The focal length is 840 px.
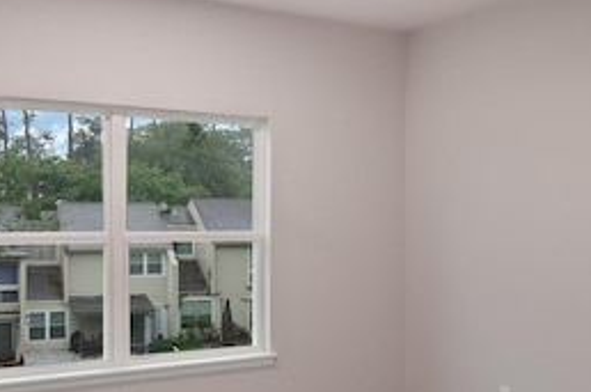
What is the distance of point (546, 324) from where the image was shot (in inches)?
173

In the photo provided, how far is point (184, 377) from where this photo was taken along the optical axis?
16.0 feet

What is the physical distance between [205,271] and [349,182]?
1074mm

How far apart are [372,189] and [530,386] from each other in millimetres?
1685

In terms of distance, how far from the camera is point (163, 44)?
4853 millimetres

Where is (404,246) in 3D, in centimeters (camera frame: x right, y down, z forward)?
(74, 34, 558)

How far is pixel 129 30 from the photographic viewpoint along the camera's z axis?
4758mm

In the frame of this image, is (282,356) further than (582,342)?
Yes

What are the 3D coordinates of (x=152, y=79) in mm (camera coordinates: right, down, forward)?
(-765, -640, 4822)

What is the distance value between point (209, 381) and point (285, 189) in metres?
1.23

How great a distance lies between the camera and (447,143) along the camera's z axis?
521 cm

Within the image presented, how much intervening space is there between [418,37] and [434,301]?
5.68 ft

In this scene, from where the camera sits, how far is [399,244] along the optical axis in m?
5.57

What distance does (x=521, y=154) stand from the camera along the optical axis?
4.61 metres

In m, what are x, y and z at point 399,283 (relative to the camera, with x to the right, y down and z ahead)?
(0.71, 0.58, 5.56)

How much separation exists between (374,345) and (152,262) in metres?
1.54

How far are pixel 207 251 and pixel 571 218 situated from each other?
215 cm

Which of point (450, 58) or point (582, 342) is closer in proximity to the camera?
point (582, 342)

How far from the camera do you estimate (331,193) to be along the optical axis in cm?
535

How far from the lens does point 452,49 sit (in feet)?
17.0
